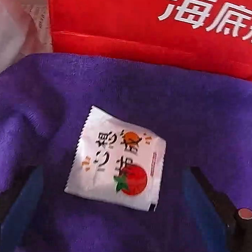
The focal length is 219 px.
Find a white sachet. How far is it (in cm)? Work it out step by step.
Location: (120, 160)
Edge pixels: (77, 149), (162, 172)
Size in the image = sqrt((162 - 77)^2 + (172 - 149)^2) = 88 px
Real size: about 6.2 cm
Distance from the camera = focal length * real size / size in the image = 219 * 6.2 / 88 = 15.4 cm
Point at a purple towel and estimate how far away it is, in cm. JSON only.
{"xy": [152, 237], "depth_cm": 13.4}
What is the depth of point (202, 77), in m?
0.163
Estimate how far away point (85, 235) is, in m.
0.127
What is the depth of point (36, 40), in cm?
16.2
